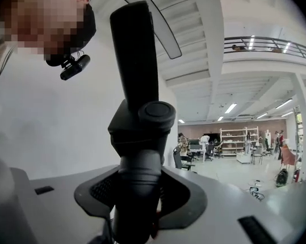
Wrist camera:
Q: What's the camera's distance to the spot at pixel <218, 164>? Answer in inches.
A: 148.1 in
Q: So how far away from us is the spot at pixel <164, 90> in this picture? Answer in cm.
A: 212.7 cm
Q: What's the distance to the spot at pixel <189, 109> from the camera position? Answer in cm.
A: 442.8 cm
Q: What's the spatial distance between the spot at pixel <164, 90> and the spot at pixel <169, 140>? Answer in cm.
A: 128.1 cm
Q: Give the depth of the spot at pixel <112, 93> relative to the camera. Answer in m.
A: 0.811 m
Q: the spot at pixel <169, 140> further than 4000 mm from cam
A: No
